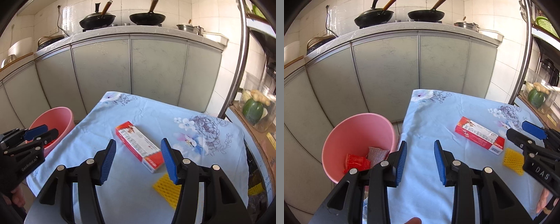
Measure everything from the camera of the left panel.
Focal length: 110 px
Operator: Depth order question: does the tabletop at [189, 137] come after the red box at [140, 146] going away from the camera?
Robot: yes
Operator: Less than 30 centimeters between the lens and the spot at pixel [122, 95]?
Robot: no
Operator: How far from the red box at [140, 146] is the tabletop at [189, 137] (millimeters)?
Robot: approximately 138 millimeters
